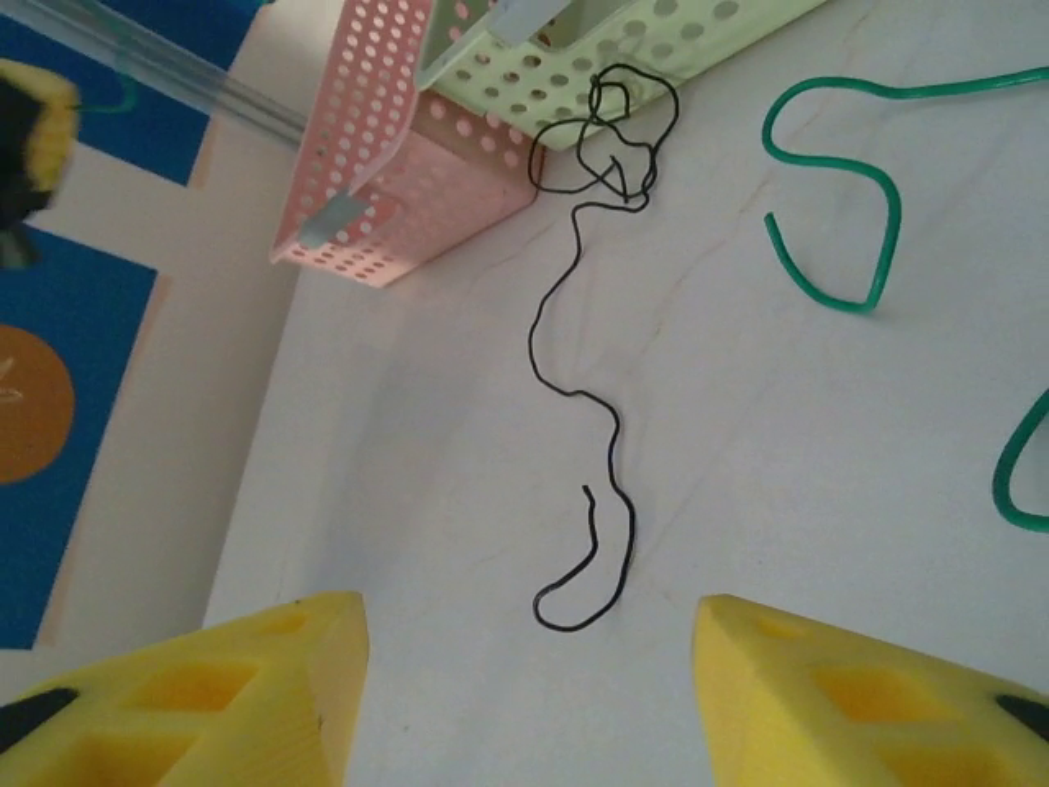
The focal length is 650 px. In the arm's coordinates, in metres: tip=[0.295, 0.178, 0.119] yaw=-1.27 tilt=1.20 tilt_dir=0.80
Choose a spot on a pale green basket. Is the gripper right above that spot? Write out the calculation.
Pale green basket: pixel (497, 66)
Where the gripper would land: (874, 668)
Error right in the image ~ -0.066 m
Error up in the image ~ 0.231 m
Image right, in the arm's axes = (cos(yaw), sin(yaw)) = (cos(-1.27), sin(-1.27)) = (0.296, -0.955)
Image up, in the arm's axes = (-sin(yaw), cos(yaw)) = (0.955, 0.296)
Move = error right * image right + error up * image up = -0.066 * (0.296, -0.955) + 0.231 * (0.955, 0.296) = (0.201, 0.131) m
Target = tip + move = (0.295, 0.178) + (0.201, 0.131) = (0.496, 0.309) m
Length of the move = sqrt(0.201**2 + 0.131**2) = 0.240 m
Lined up (within 0.02 m)? 0.240 >= 0.02, so no
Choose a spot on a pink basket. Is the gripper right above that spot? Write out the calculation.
Pink basket: pixel (402, 172)
Where the gripper would land: (874, 668)
Error right in the image ~ -0.143 m
Error up in the image ~ 0.233 m
Image right, in the arm's axes = (cos(yaw), sin(yaw)) = (cos(-1.27), sin(-1.27)) = (0.296, -0.955)
Image up, in the arm's axes = (-sin(yaw), cos(yaw)) = (0.955, 0.296)
Move = error right * image right + error up * image up = -0.143 * (0.296, -0.955) + 0.233 * (0.955, 0.296) = (0.180, 0.206) m
Target = tip + move = (0.295, 0.178) + (0.180, 0.206) = (0.475, 0.384) m
Length of the move = sqrt(0.180**2 + 0.206**2) = 0.274 m
Lined up (within 0.02 m)? 0.274 >= 0.02, so no
